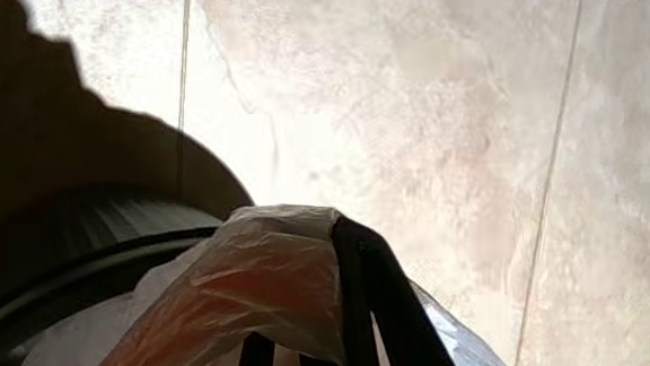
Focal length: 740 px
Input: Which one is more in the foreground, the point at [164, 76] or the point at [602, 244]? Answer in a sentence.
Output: Of the point at [164, 76] and the point at [602, 244], the one in front from the camera's view is the point at [164, 76].
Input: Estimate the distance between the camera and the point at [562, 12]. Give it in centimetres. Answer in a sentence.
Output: The point at [562, 12] lies at roughly 58.7 cm from the camera.
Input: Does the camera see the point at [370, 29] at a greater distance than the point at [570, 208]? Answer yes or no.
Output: No
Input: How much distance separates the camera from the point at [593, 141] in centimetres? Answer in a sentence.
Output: In this image, the depth of the point at [593, 141] is roughly 62.0 cm.
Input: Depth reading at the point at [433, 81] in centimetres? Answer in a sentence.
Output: From the viewpoint of this photo, the point at [433, 81] is 55.2 cm away.
